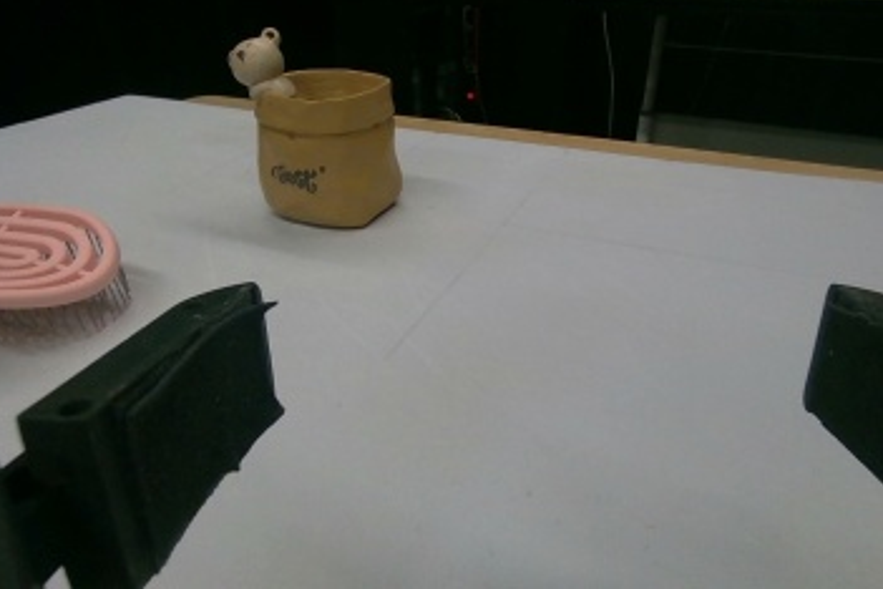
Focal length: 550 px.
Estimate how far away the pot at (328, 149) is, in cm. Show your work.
True size ~ 7.9 cm
Edge pixels: (258, 145), (392, 111)
Size in pixels = sqrt((392 - 258)**2 + (145 - 111)**2) = 138 px
Depth = focal length * true size / size in pixels = 550 * 7.9 / 138 = 31.5 cm
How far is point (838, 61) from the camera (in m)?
1.455
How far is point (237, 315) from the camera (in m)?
0.079
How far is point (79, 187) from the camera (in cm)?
38.4
